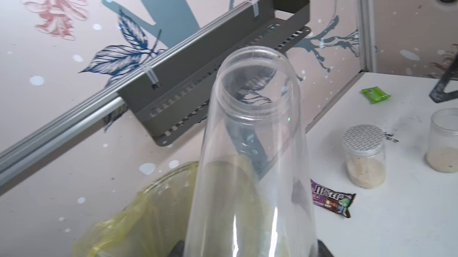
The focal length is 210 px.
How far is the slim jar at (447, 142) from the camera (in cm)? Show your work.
True span ≈ 13.4 cm
Edge pixels: (442, 172), (455, 108)
Span in the image = √((455 − 442)² + (172 − 108)²) = 65 px
Distance from the camera = focal length × true span ÷ span in the image = 210 × 13.4 ÷ 65 = 43.3 cm
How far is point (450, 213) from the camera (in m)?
0.407
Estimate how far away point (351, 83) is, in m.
0.836
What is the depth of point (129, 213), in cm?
31.9
